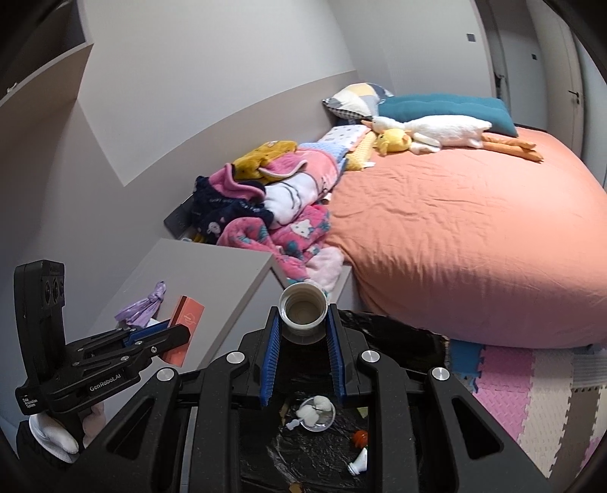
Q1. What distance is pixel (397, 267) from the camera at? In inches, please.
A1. 27.3 inches

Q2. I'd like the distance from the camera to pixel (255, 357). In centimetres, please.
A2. 8.0 centimetres

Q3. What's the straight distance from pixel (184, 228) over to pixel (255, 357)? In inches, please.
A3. 31.0 inches

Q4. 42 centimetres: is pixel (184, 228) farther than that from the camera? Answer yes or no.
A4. yes

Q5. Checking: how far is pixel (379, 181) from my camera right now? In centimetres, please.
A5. 99.4 centimetres

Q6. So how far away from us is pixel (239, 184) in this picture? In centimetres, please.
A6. 62.1 centimetres

